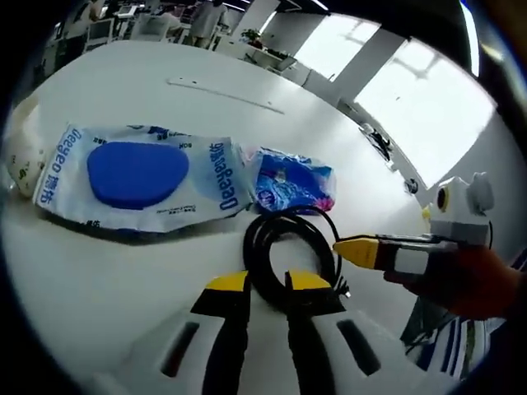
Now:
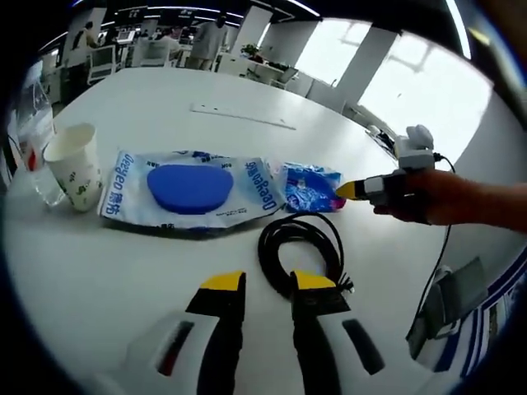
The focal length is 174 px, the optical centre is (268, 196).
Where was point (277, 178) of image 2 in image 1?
[249, 166]
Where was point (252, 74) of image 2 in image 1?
[249, 59]
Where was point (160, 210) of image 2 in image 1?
[94, 201]
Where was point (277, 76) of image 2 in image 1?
[275, 64]
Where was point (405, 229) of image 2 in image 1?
hidden
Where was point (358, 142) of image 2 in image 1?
[351, 138]
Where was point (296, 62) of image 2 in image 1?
[296, 52]
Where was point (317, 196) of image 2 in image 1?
[299, 193]
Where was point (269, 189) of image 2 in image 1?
[232, 181]
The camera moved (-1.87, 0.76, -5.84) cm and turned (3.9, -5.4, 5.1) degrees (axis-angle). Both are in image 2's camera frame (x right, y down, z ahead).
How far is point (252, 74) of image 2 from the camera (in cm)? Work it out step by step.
Same point in image 1: (249, 59)
Lens distortion: too large to triangulate
Estimated depth ≈ 306.4 cm
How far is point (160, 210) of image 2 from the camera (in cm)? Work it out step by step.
Same point in image 1: (94, 201)
Lens distortion: too large to triangulate
Estimated depth ≈ 15.6 cm
